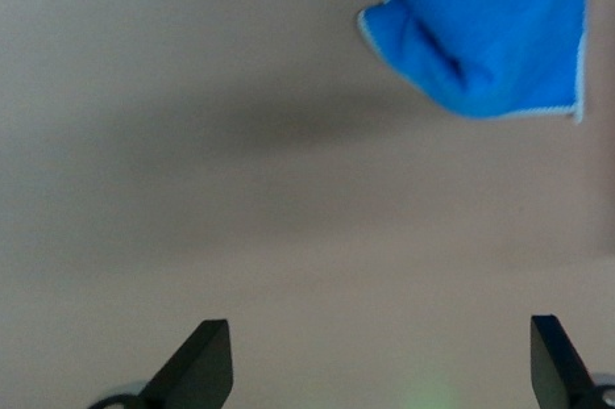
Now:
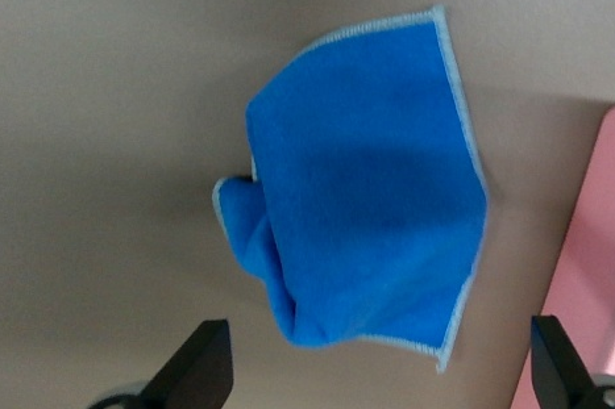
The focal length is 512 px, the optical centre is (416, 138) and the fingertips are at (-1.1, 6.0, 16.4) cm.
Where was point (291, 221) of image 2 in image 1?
[436, 3]
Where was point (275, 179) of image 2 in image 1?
out of view
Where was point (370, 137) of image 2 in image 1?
out of view
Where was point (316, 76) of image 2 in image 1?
out of view
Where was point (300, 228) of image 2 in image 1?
[445, 5]
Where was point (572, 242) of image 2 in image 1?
out of view
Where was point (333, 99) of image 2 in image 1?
out of view
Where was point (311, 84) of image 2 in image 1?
out of view
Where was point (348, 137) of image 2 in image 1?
out of view
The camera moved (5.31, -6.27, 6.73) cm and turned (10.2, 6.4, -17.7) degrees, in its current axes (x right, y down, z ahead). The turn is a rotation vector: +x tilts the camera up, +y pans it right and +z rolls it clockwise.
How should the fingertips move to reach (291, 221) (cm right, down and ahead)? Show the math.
Same point in image 1: (436, 3)
Lens distortion: small
Corrected for the turn = (436, 3) rotated by (-10.2, -6.4, 17.7) degrees = (405, 99)
Parallax in y = 99 − 221 = -122 px
Pixels from centre = 99 − 138 = -39 px
Depth = (focal length × move down − pixels from centre × move ahead) ÷ parallax = (512 × (-6.27) − (-39) × 6.73) ÷ (-122) = (-3210.24 − (-262.47)) ÷ (-122) = -2947.77 ÷ (-122) = 24.2 cm
Right of the camera = (x − centre x) × depth ÷ focal length = (291 − 416) × 24.2 ÷ 512 = -5.9 cm
Down from the camera = (y − centre y) × depth ÷ focal length = (221 − 138) × 24.2 ÷ 512 = 3.9 cm
Offset = (right, down, depth) − fingertips = (-5.9, 3.9, 24.2) − (-1.1, 6.0, 16.4) = (-4.8, -2.1, 7.8) cm
Is that point where the fingertips would close? no
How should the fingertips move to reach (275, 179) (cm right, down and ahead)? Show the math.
Same point in image 1: out of view, so can't triangulate
Depth by eye ≈ 25.4 cm
Right of the camera = (x − centre x) × depth ÷ focal length = (275 − 416) × 25.4 ÷ 512 = -7.0 cm
Down from the camera = (y − centre y) × depth ÷ focal length = (179 − 138) × 25.4 ÷ 512 = 2.0 cm
Offset = (right, down, depth) − fingertips = (-7.0, 2.0, 25.4) − (-1.1, 6.0, 16.4) = (-5.9, -4.0, 9.0) cm
Is that point where the fingertips would close? no
